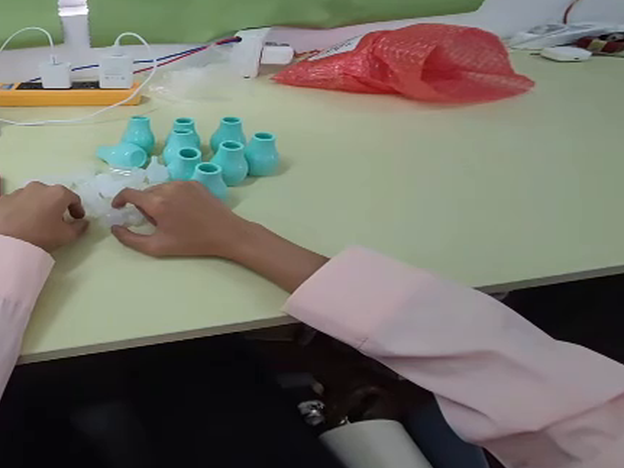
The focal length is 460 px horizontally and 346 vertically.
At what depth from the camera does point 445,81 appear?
2.505 feet

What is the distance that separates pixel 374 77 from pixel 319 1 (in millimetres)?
223

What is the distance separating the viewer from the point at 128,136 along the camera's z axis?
45.1 cm

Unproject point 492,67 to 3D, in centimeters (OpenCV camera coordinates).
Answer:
(21.6, -28.1, 70.4)

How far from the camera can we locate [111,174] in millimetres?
421

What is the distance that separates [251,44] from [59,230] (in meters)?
0.554

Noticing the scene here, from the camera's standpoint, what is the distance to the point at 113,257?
34.6cm

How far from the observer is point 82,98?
55.1 centimetres

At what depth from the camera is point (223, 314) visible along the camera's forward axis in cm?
33.6

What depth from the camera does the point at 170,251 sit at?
35.1 cm

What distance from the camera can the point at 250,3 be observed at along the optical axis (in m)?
0.688

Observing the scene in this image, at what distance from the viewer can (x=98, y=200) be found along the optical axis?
0.387m

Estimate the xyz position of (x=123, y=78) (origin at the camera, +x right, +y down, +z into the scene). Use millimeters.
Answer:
(-226, -269, 557)

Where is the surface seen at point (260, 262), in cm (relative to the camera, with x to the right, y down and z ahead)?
(-3.5, 2.9, 36.3)
